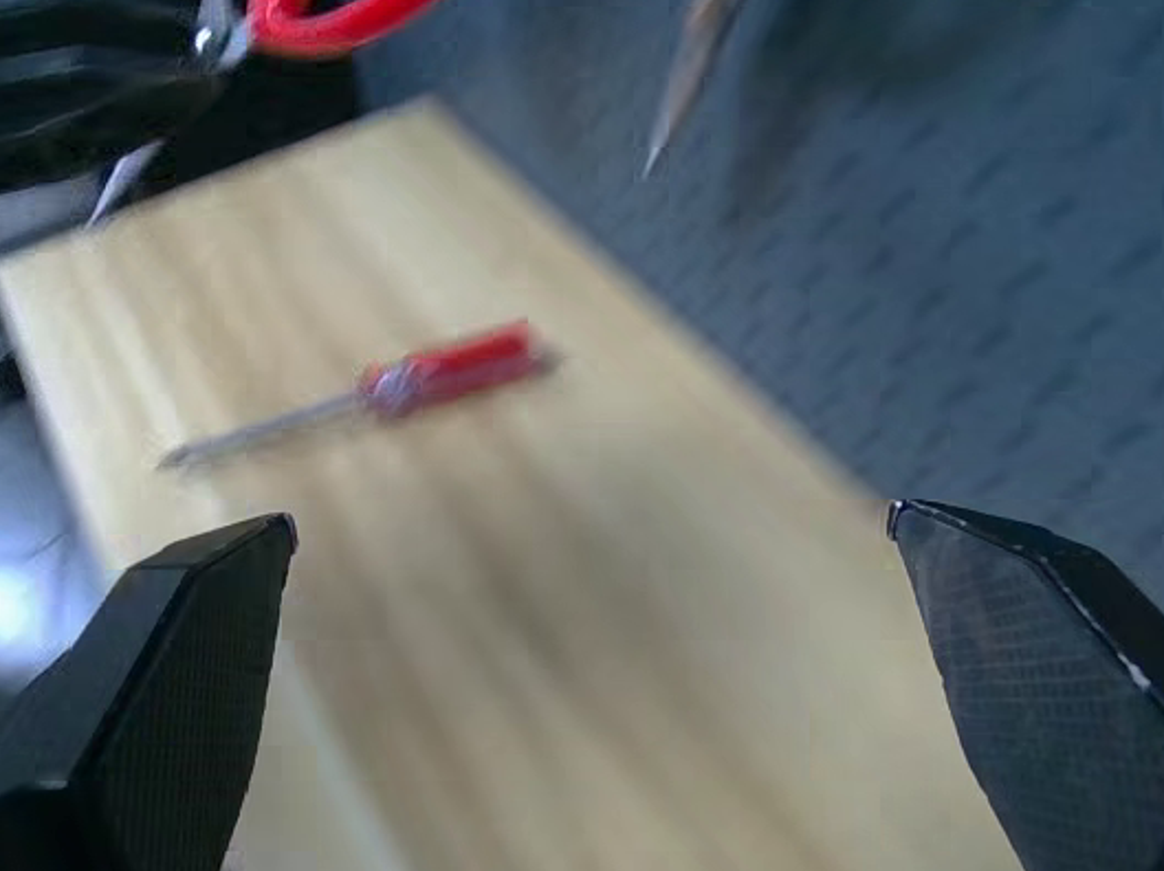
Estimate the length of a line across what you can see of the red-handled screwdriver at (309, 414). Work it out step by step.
Physical size: about 18.6 cm
Edge pixels: (164, 458), (539, 345)
Apparent size = sqrt((539 - 164)^2 + (458 - 345)^2) = 392 px
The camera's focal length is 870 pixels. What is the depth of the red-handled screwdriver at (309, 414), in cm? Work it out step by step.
Distance = focal length * physical size / apparent size = 870 * 18.6 / 392 = 41.3 cm
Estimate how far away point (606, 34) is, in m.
0.379
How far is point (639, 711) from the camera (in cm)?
31.5
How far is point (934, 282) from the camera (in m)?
0.283
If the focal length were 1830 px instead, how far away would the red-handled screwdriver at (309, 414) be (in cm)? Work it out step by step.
Distance = focal length * physical size / apparent size = 1830 * 18.6 / 392 = 86.8 cm
